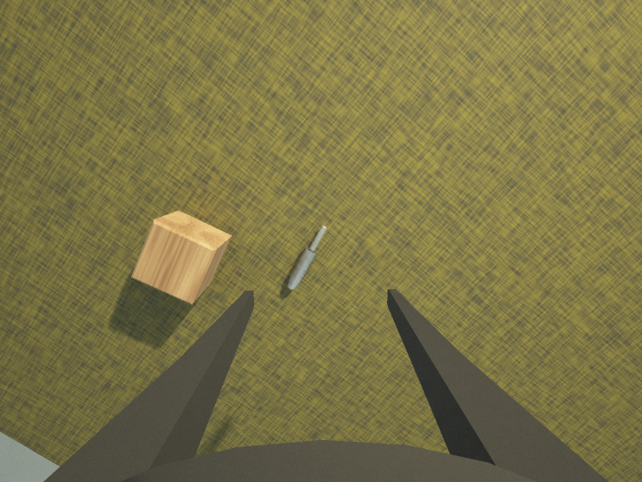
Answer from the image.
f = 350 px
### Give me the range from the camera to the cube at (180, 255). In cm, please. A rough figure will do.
19 cm.

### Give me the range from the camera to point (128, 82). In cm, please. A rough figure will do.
21 cm.

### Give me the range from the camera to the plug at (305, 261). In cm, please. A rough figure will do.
22 cm.

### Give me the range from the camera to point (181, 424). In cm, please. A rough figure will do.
7 cm.

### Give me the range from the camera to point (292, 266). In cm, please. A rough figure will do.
23 cm.

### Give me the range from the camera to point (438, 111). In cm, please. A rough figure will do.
21 cm.

